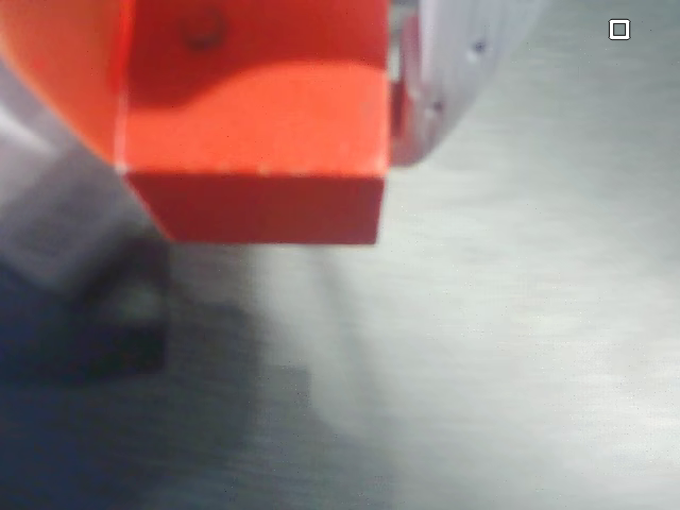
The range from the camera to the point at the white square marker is 0.116 m.
